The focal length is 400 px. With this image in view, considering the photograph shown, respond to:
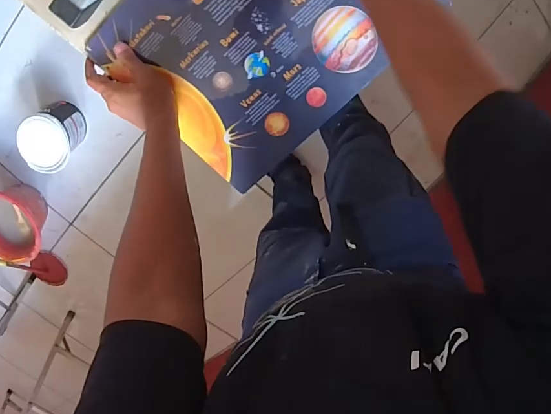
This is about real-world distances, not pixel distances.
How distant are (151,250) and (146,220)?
0.036 meters

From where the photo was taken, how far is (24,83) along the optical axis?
1.095 meters

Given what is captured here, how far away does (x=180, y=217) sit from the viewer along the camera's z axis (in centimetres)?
40.4

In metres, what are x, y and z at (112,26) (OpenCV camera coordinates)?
(-0.206, -0.229, 0.439)

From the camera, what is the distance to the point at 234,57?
476 mm

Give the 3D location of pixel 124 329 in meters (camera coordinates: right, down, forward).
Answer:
(-0.123, 0.107, 0.309)

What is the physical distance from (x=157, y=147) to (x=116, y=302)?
7.70 inches

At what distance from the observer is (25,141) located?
3.212ft

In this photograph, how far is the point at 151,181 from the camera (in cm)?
41.1

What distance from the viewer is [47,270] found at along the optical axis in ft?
4.824

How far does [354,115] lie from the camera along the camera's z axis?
86.2cm

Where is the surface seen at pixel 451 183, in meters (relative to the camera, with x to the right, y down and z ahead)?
(0.134, -0.014, 0.279)

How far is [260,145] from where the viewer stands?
1.751 ft

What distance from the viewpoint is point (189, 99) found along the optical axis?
0.499 m
